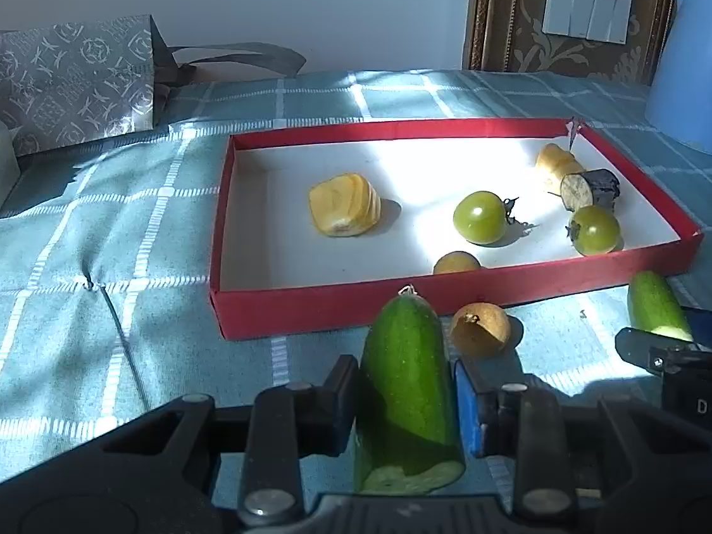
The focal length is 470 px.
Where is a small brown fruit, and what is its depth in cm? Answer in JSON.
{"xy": [481, 328], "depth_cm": 22.5}
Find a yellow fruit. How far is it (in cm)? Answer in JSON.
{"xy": [344, 202], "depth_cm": 29.1}
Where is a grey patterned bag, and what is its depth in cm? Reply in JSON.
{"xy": [62, 85], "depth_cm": 35.3}
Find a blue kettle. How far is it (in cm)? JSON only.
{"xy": [706, 102], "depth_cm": 47.7}
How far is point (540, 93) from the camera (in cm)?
59.3
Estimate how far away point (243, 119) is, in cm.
43.5
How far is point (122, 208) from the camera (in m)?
0.31
